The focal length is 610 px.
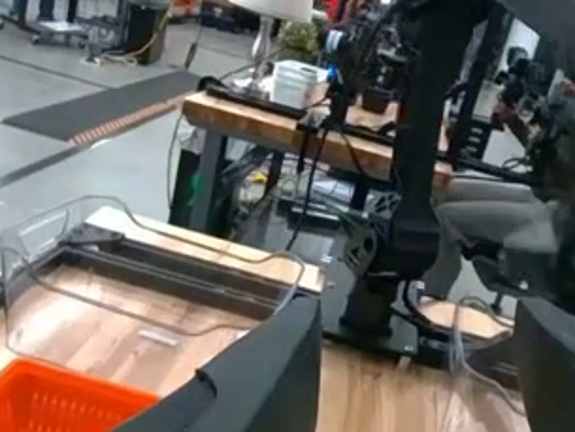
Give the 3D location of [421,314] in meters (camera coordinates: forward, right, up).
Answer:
(0.707, 0.159, -0.116)

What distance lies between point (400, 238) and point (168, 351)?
26.4cm

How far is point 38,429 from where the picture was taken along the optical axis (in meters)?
0.479

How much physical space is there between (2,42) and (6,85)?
1250mm

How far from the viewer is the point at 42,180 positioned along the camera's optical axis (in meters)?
3.122

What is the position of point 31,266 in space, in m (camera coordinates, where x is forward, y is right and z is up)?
(0.692, -0.270, -0.055)

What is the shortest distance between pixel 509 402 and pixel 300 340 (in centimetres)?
64.3

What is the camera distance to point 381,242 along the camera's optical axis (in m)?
0.657

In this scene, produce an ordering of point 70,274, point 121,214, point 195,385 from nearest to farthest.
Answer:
1. point 195,385
2. point 70,274
3. point 121,214

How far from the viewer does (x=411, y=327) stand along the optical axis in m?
0.704

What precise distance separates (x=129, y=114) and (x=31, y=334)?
13.051 feet

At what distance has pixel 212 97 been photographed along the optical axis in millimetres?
1815

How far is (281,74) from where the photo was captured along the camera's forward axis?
73.33 inches

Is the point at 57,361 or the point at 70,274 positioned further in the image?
the point at 70,274

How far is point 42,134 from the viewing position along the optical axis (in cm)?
367.7

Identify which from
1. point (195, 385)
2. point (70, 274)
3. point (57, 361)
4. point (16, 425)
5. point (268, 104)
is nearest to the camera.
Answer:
point (195, 385)

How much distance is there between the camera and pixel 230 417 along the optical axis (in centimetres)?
6.4

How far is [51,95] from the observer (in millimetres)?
4379

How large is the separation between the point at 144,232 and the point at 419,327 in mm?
379

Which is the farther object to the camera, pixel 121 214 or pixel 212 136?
pixel 212 136

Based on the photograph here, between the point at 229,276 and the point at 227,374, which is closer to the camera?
the point at 227,374

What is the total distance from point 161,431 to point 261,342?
0.080 feet

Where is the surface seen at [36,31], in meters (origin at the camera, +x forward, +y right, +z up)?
(5.550, -2.117, 1.581)
